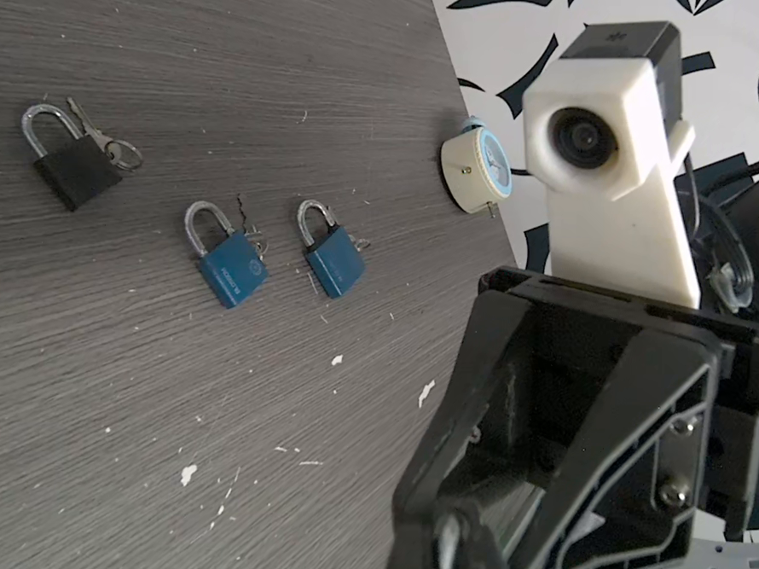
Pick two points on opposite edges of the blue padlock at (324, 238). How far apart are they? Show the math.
Actual size: about 7.4 cm
Opposite edges: (303, 201), (351, 287)
Size in the image = sqrt((351 - 303)^2 + (287 - 201)^2) = 98 px
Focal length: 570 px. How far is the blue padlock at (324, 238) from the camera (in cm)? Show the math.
Depth = focal length * actual size / size in the image = 570 * 7.4 / 98 = 43.0 cm
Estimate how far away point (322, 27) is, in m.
0.540
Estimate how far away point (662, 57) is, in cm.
15.6
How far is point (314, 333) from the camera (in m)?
0.418
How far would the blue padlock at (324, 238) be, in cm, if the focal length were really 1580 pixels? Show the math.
Depth = focal length * actual size / size in the image = 1580 * 7.4 / 98 = 119.3 cm
